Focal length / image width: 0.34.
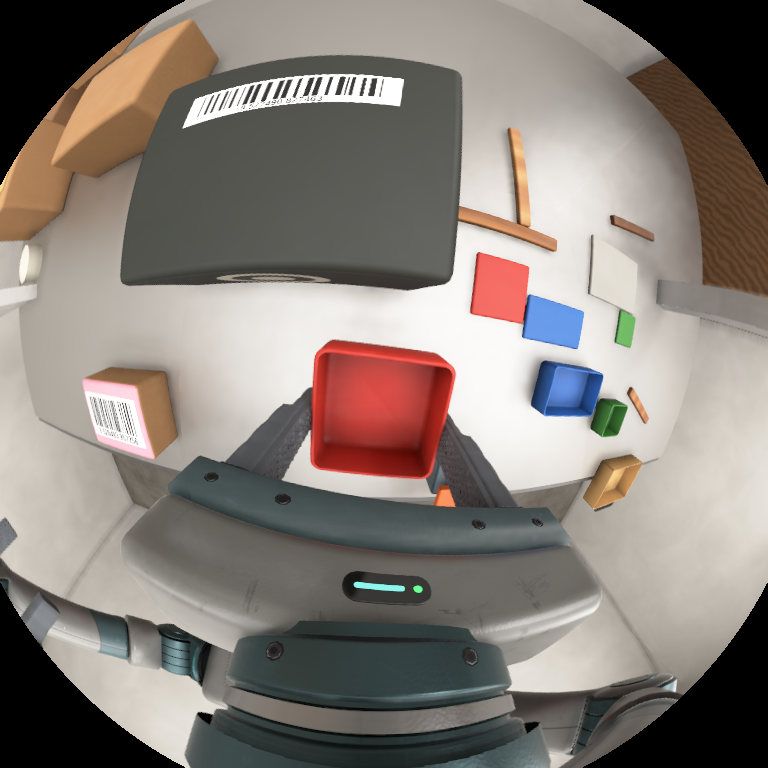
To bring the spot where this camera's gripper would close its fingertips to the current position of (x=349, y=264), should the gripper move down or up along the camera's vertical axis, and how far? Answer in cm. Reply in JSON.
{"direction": "up", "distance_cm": 10.3}

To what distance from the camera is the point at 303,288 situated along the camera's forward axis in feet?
0.977

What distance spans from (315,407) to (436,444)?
0.087 metres

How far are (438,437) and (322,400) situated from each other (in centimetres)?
8.9

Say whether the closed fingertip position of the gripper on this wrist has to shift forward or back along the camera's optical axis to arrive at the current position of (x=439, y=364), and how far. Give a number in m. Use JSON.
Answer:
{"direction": "back", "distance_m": 0.048}

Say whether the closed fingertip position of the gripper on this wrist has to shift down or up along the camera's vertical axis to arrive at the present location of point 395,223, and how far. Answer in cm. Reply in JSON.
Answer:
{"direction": "up", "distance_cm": 13.1}

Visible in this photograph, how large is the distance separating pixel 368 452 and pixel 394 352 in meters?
0.089

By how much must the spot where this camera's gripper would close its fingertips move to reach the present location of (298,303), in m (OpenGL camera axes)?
(-0.101, 0.124, -0.096)

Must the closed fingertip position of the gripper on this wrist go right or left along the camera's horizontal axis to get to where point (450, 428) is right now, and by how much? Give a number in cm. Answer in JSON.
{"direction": "right", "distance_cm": 5.1}

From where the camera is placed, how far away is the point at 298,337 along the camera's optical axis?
317 mm

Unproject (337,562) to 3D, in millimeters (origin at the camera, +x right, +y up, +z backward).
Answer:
(-10, -40, -48)

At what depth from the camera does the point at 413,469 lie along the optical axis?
0.193 meters

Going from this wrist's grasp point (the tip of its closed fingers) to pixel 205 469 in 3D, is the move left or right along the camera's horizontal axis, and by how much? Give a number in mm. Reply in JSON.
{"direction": "left", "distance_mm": 50}

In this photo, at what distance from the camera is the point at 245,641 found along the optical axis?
0.027 meters

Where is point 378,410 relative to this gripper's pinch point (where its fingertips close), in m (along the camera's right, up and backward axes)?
(0.001, 0.002, 0.000)

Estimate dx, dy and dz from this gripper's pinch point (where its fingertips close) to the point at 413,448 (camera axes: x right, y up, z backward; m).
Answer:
(0.031, -0.032, -0.012)

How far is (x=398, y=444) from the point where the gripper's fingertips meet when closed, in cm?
3.5

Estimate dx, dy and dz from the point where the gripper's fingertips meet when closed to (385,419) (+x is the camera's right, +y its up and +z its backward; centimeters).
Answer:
(0.7, -0.6, -0.3)

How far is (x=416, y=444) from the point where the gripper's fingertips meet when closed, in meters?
0.046

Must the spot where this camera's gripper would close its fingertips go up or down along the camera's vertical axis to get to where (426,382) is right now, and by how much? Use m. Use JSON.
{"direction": "up", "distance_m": 0.024}
